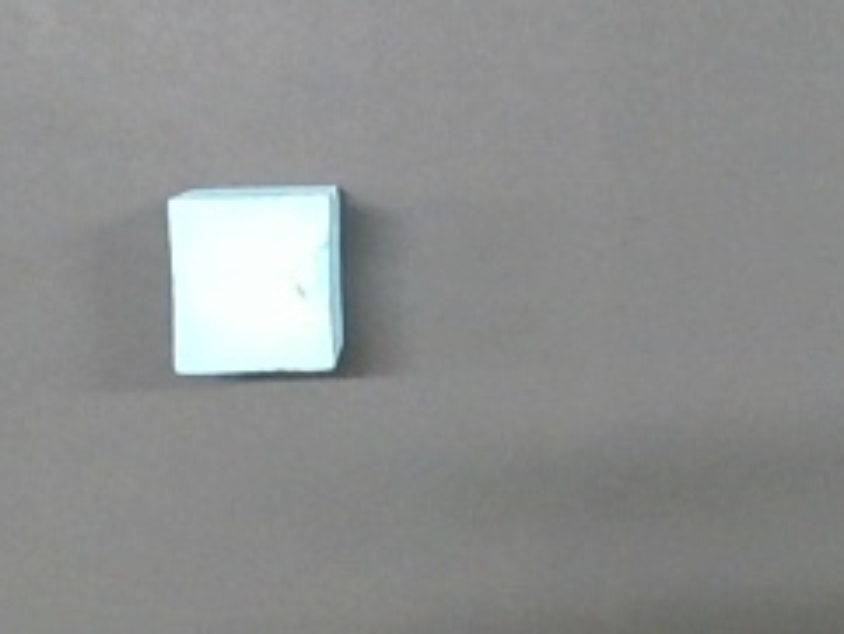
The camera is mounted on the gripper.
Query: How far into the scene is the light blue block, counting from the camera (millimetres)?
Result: 499
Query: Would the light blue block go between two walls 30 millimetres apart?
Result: No
